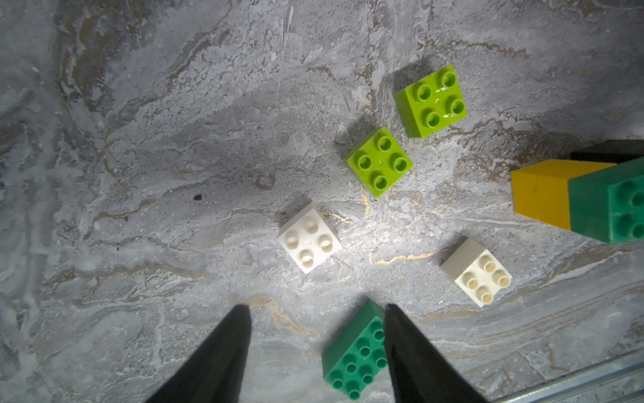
Question: the depth at pixel column 60, row 41?
A) 9.9 inches
B) 31.4 inches
C) 5.6 inches
D) 17.6 inches
Answer: C)

Question: what depth is pixel column 267, row 241 at
A) 3.1 inches
B) 0.7 inches
C) 1.4 inches
D) 6.8 inches
Answer: D)

Question: is the camera less than 10 inches away from pixel column 63, row 113
A) No
B) Yes
Answer: B)

